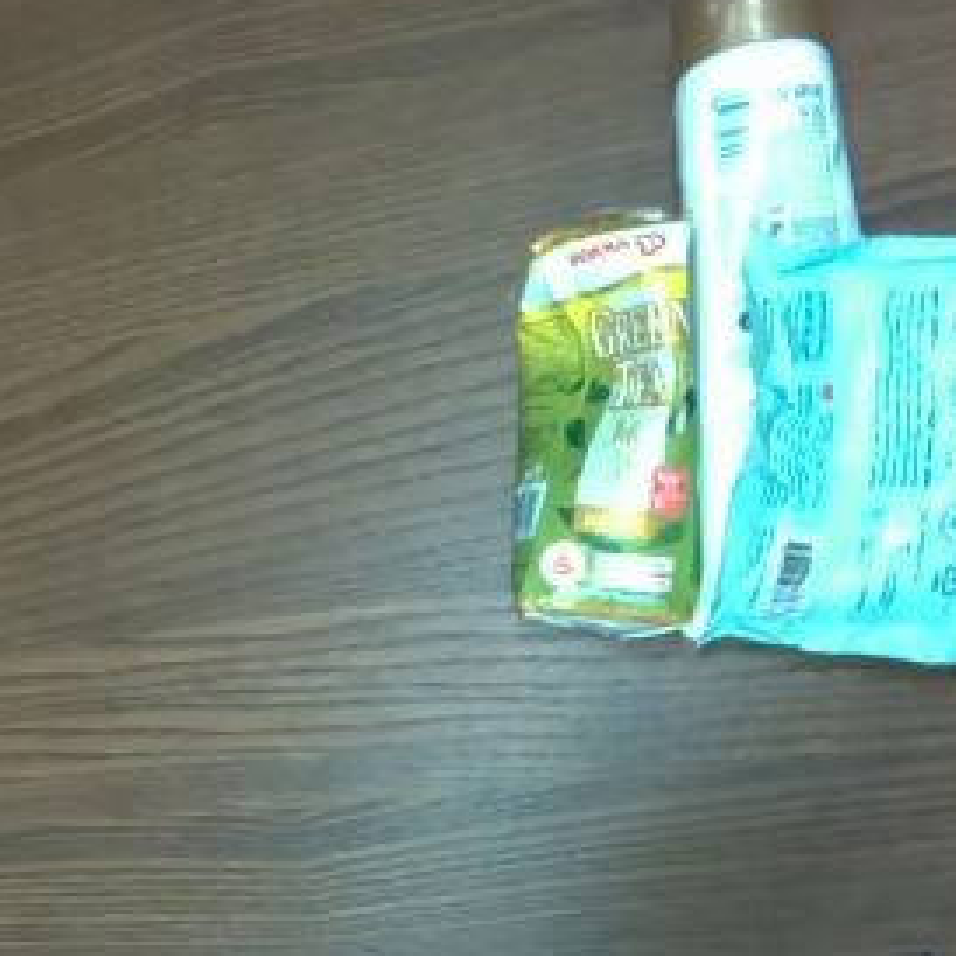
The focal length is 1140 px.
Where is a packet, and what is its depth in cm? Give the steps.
Location: (856, 520)
Edge pixels: (848, 654), (878, 239)
Apparent span = √((878 - 848)² + (654 - 239)²) = 416 px
Physical span ≈ 12.5 cm
Distance from the camera = focal length · physical span / apparent span = 1140 · 12.5 / 416 = 34.3 cm
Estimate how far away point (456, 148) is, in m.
0.43
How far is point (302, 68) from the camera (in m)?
0.45
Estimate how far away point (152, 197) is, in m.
0.46
